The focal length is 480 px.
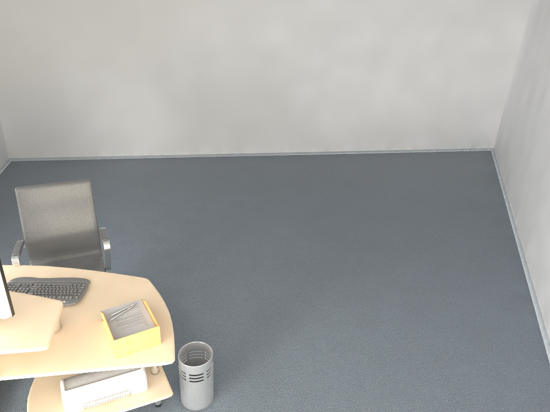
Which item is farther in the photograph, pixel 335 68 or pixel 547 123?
pixel 335 68

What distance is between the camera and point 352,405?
3021mm

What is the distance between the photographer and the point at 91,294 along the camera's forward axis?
2743 mm

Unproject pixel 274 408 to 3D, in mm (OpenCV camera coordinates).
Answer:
(-5, 1266, 2974)

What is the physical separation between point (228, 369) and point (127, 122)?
4124 mm

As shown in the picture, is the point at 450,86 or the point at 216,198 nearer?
the point at 216,198

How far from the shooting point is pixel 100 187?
223 inches

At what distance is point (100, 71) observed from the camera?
5.95 m

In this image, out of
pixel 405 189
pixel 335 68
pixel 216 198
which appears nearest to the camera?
pixel 216 198

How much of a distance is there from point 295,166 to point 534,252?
124 inches

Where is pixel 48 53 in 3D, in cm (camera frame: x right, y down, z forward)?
(-274, -184, 577)

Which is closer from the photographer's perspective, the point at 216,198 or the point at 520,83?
the point at 216,198

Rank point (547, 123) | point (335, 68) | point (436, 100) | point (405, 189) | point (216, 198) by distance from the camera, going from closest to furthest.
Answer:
point (547, 123) < point (216, 198) < point (405, 189) < point (335, 68) < point (436, 100)

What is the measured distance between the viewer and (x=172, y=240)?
15.3ft

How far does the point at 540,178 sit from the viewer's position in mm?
4596

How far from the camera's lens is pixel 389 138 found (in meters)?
7.05

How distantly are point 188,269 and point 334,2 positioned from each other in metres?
3.92

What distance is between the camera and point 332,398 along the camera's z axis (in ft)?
10.0

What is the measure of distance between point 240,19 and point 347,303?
3.88 m

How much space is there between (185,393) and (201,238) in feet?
6.64

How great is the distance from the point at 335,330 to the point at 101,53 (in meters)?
4.44

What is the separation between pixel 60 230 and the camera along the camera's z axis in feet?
11.0

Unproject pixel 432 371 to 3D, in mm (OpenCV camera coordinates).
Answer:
(1089, 1149, 3302)
